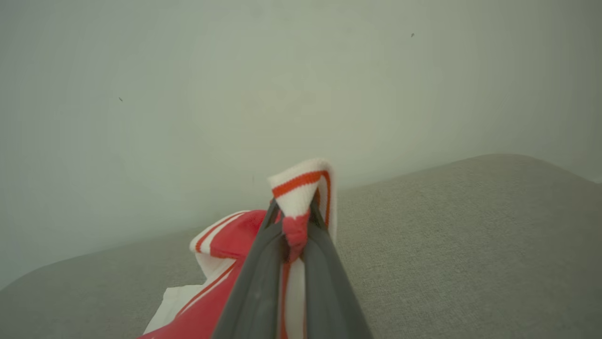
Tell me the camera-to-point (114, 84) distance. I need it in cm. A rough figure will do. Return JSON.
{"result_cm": 43}
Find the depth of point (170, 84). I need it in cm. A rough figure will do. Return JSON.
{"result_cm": 44}
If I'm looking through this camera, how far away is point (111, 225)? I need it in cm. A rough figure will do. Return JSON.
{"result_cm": 58}
